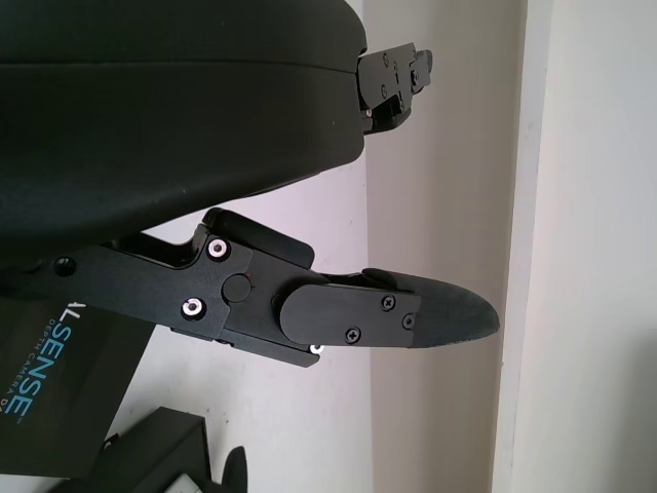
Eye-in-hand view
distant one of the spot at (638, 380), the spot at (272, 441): spot at (638, 380)
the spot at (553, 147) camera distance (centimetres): 44.3
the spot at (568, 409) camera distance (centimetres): 50.9
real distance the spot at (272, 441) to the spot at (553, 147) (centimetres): 41.7
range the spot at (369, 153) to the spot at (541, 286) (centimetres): 26.4
